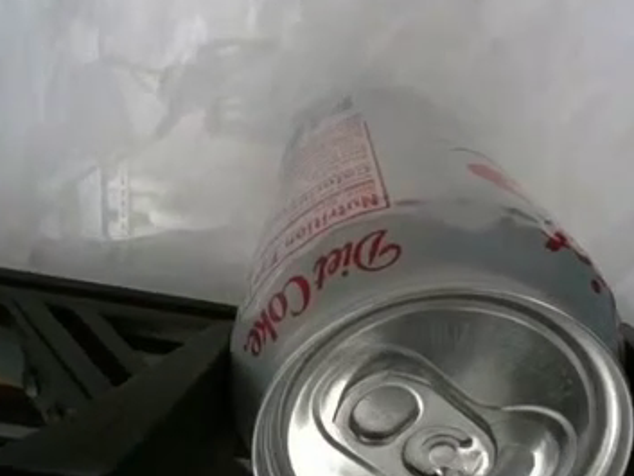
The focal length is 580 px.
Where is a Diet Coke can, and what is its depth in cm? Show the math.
Position in the image: (428, 372)
Edge pixels: (236, 328), (620, 328)
Apparent size = 620 - 236 = 384 px
True size ~ 5.3 cm
Distance = focal length * true size / apparent size = 580 * 5.3 / 384 = 8.0 cm
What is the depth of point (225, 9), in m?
0.17
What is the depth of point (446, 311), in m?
0.07
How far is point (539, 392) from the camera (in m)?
0.08
